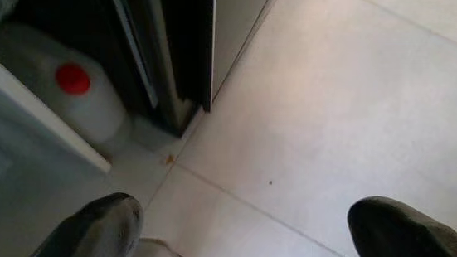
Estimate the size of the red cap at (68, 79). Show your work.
Actual span ~ 4.5 cm
Endpoints: (55, 79), (89, 79)
Apparent span = 89 - 55 = 34 px
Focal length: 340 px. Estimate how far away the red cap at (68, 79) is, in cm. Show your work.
Depth = focal length * actual span / apparent span = 340 * 4.5 / 34 = 45.0 cm
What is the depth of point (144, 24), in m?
0.364
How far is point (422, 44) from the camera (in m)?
0.797
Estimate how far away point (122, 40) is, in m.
0.420
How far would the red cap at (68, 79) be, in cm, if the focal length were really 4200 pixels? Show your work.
Depth = focal length * actual span / apparent span = 4200 * 4.5 / 34 = 555.9 cm
